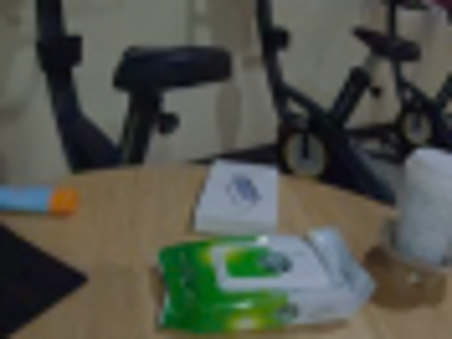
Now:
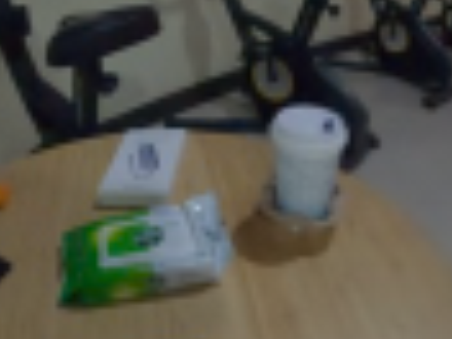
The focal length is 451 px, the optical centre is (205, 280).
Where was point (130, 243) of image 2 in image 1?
[254, 267]
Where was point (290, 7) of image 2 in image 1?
[324, 86]
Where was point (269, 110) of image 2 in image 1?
hidden
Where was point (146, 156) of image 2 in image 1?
[243, 188]
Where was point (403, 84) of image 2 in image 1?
hidden
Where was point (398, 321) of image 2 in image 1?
out of view
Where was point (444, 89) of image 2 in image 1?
out of view
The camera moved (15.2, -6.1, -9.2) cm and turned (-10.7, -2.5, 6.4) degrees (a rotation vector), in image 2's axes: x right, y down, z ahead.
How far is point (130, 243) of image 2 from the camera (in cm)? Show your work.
Match in image 1: (254, 267)
Lens distortion: small
With the camera's turn undone = (254, 267) rotated by (10.7, 2.5, -6.4) degrees = (269, 174)
Disparity in x = 269 - 130 = 139 px
Pixels from centre = 269 - 205 = 64 px
Depth = (focal length · move right - pixels from centre · move ahead) / disparity = (451 · 15.2 - 64 · (-9.2)) / 139 = (6855.2 - (-588.8)) / 139 = 7444 / 139 = 53.6 cm
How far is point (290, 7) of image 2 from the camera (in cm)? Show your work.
Match in image 1: (324, 86)
Lens distortion: too large to triangulate
Depth ≈ 258.7 cm
